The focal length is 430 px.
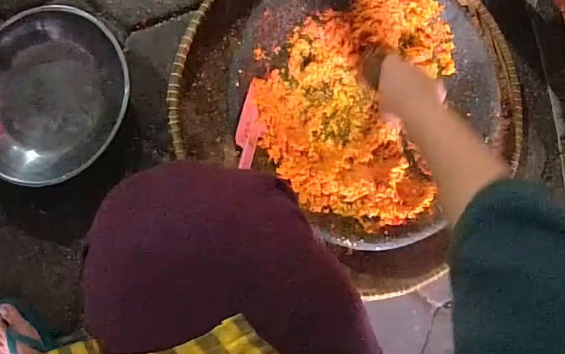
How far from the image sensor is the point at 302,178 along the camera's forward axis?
561 mm

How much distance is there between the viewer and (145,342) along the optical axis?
0.933 feet

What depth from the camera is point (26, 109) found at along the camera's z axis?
20.77 inches

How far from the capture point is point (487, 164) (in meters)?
0.403

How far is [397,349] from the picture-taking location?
2.392 feet

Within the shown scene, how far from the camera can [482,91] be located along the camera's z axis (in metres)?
0.602

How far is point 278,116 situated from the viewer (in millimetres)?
557

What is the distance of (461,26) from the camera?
0.581 metres
